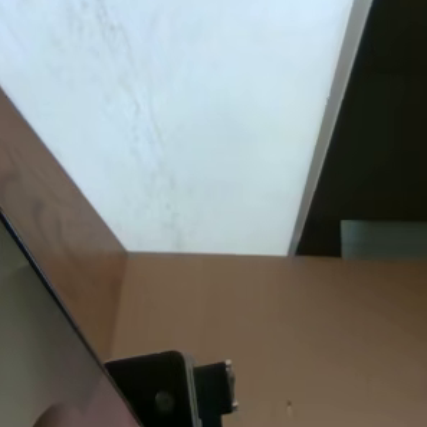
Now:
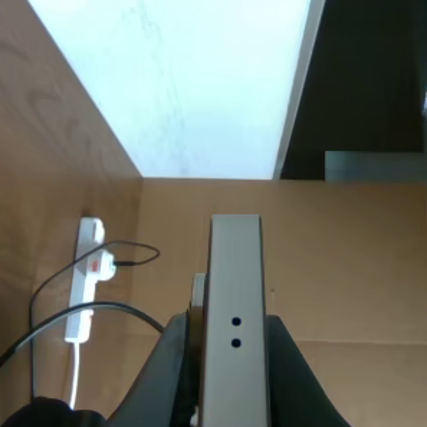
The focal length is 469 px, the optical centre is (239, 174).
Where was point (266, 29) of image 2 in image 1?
[287, 37]
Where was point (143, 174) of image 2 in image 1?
[127, 248]
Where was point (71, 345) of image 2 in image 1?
out of view
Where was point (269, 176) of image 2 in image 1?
[284, 250]
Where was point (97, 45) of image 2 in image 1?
[42, 66]
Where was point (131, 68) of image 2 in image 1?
[95, 102]
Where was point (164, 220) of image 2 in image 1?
[152, 305]
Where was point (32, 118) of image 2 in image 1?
out of view
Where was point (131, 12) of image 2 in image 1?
[83, 8]
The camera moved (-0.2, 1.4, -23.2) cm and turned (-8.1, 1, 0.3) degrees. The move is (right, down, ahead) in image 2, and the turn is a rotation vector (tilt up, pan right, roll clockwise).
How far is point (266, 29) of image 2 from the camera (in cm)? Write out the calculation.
Same point in image 1: (287, 37)
Lens distortion: small
With the camera's turn undone = (287, 37) rotated by (8.1, -1, -0.3) degrees = (280, -39)
Parallax in y = -39 − 29 = -68 px
Pixels from centre = -39 − 174 = -213 px
Depth = (focal length × move down − pixels from centre × move ahead) / parallax = (469 × 1.4 − (-213) × (-23.2)) / (-68) = (656.6 − 4941.6) / (-68) = -4285 / (-68) = 63.0 cm
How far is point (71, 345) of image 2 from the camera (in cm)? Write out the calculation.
Same point in image 1: out of view, so can't triangulate
Estimated depth ≈ 78.9 cm
